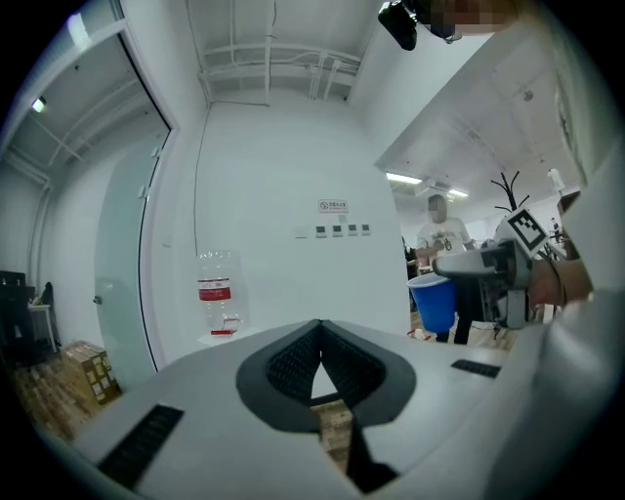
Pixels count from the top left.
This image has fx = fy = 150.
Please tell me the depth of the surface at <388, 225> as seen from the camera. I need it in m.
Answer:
about 1.260 m
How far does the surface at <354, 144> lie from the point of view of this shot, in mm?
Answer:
about 1336 mm
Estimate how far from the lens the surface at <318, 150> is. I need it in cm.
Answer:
about 122.6 cm
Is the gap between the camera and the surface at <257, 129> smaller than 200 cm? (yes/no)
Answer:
yes
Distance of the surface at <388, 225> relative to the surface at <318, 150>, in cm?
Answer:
about 94.3 cm
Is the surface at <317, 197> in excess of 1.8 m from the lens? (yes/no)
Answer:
no
